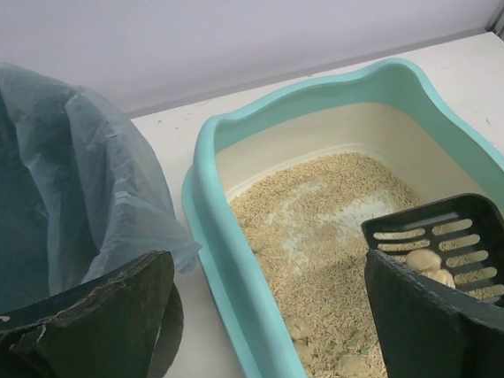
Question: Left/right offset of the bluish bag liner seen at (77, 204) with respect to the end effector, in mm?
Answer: left: 154 mm

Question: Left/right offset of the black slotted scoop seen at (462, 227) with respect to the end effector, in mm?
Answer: right: 176 mm

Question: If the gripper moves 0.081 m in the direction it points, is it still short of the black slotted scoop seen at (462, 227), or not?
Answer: yes

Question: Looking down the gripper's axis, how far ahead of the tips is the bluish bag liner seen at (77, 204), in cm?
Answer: 10.2 cm

